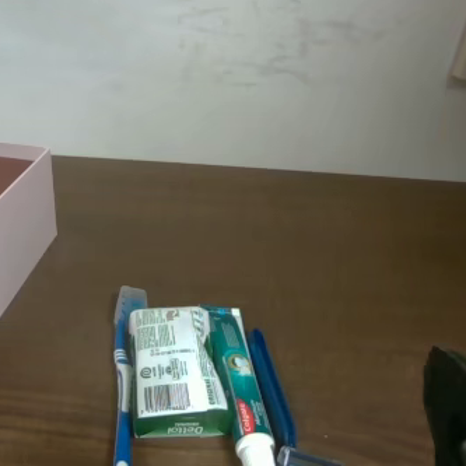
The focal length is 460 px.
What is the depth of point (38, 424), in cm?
26.8
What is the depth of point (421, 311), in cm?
38.2
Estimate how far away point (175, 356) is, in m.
0.279
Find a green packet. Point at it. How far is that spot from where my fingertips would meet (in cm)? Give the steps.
Where the fingertips would meet: at (172, 379), depth: about 9.5 cm
Green packet: at (179, 402), depth: about 25.3 cm
Forward = object depth - fingertip depth = 25.3 - 9.5 = 15.8 cm
Right of the fingertips: about 0.3 cm
Down from the fingertips: about 7.1 cm
Straight-line distance = sqrt(forward^2 + right^2 + down^2) = sqrt(15.8^2 + 0.3^2 + 7.1^2) = 17.3 cm
